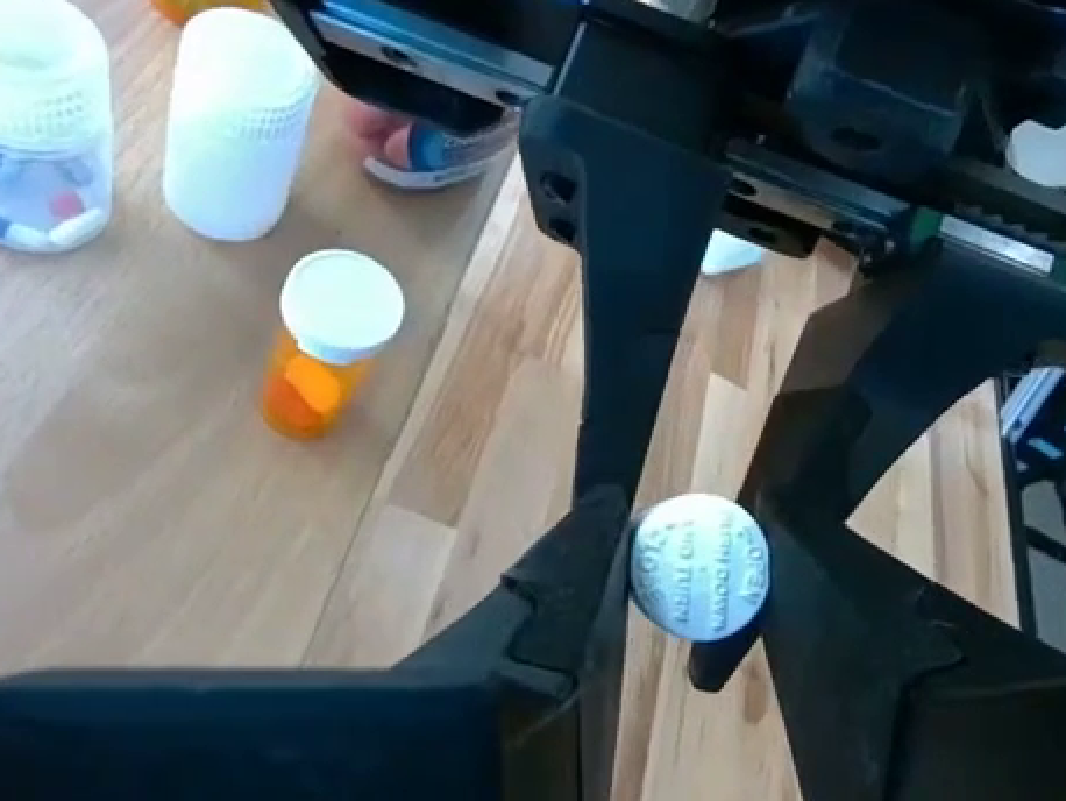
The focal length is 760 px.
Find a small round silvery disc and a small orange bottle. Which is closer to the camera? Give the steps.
Small round silvery disc: pixel (701, 553), depth: about 9.7 cm
Small orange bottle: pixel (343, 294), depth: about 17.4 cm
Comparison: 9.7 < 17.4
Answer: small round silvery disc
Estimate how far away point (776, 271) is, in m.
0.62
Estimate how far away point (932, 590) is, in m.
0.07
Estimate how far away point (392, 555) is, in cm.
36.2
